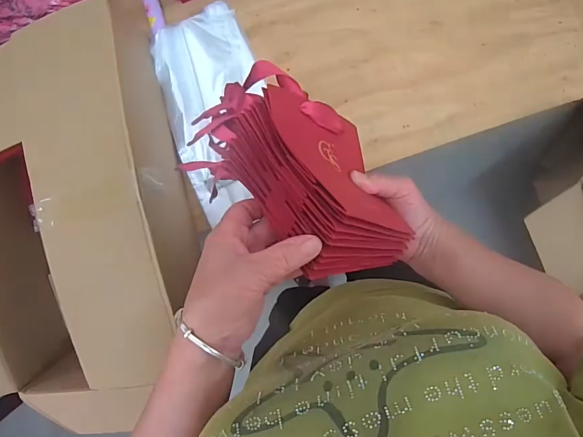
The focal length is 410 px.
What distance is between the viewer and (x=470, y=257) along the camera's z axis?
367 mm

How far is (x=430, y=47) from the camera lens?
73.4 centimetres

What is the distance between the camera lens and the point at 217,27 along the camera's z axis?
712 mm

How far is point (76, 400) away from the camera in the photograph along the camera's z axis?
1.838 ft

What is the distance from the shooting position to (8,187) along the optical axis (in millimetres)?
593

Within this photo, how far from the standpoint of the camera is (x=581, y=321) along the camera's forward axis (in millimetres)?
296

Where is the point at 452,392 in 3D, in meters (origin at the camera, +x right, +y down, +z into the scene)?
(0.090, 0.098, 0.203)

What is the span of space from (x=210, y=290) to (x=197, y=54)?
0.588 metres

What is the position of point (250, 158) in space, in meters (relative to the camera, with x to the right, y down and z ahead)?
(-0.033, -0.049, 0.331)

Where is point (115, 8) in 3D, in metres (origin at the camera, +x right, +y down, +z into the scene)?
(-0.369, -0.436, 0.723)

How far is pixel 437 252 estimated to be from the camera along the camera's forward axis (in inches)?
15.27

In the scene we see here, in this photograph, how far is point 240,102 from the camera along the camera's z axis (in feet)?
1.155

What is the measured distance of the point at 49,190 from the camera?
0.518 metres
